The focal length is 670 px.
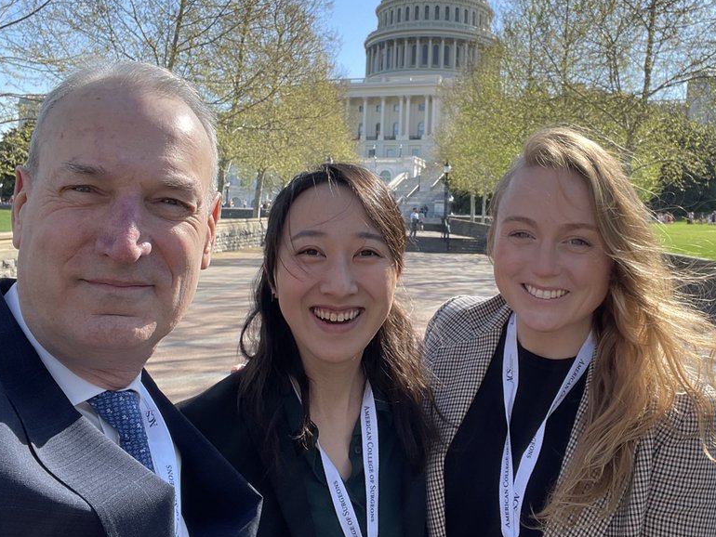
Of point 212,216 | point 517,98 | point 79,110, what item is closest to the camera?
point 79,110

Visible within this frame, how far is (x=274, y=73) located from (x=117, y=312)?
21.4 meters

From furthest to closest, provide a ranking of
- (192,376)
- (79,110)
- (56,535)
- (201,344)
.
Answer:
(201,344) > (192,376) > (79,110) > (56,535)

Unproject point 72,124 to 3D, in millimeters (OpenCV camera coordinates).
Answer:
(-590, -304, 1429)

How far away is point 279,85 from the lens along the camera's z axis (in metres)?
22.7

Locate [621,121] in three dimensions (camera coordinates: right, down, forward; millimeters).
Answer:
(6839, -3821, 16568)

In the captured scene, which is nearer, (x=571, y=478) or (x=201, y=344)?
(x=571, y=478)

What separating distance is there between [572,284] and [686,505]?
0.66 m

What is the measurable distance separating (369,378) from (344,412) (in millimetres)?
144

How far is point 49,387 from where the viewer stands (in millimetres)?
1254

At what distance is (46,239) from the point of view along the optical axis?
141cm

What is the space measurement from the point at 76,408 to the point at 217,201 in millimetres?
770

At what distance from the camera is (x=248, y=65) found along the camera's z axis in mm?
21868

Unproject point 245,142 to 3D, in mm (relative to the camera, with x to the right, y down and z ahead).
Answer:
(-3973, -4530, 24024)

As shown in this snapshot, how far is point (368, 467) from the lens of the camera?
2009 millimetres

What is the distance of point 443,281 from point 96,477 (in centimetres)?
1668

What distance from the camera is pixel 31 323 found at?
1.40m

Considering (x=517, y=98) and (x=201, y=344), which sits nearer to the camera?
(x=201, y=344)

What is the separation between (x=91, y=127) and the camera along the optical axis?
4.66ft

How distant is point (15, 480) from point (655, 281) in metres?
1.72

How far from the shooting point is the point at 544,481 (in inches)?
76.0

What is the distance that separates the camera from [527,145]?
6.95ft

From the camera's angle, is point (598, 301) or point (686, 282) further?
point (686, 282)
